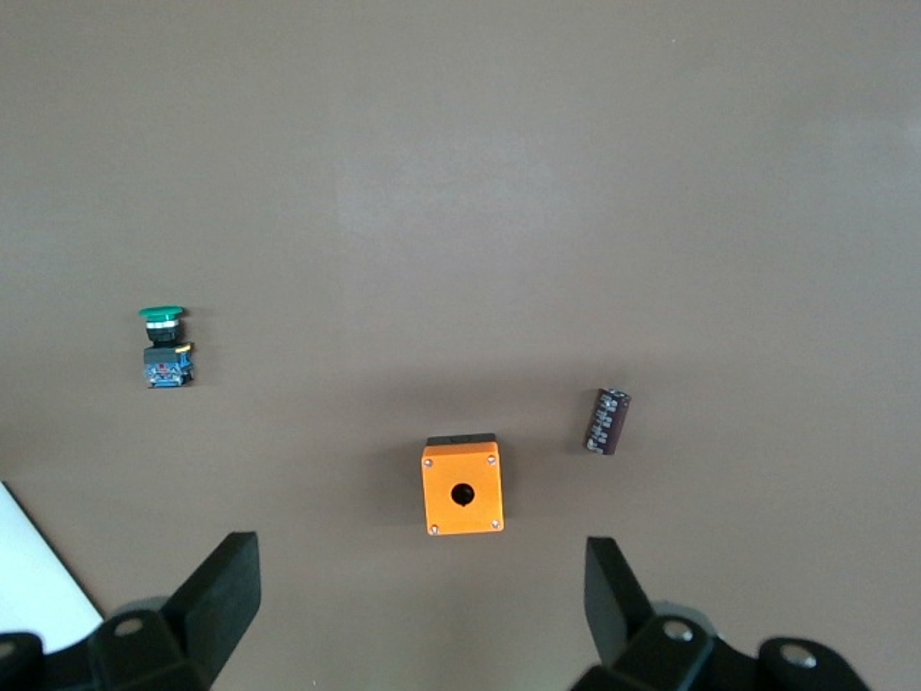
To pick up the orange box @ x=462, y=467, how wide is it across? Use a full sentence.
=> A gripper closing on the orange box @ x=462, y=467 needs an opening of about 2.8 inches.
